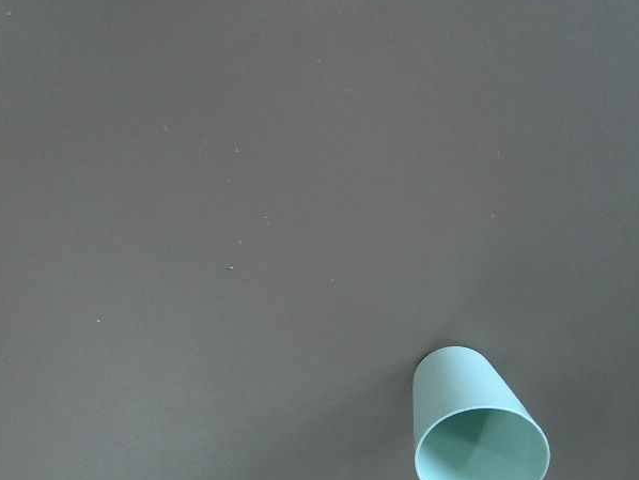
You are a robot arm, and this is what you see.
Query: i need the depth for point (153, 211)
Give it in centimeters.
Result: 33.5 cm
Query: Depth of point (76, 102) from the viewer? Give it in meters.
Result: 0.316 m
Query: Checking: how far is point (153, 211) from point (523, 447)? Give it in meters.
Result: 0.282 m
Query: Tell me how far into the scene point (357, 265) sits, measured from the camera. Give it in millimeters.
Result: 341 mm
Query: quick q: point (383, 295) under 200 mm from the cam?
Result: no
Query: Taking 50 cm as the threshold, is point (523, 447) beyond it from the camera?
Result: no
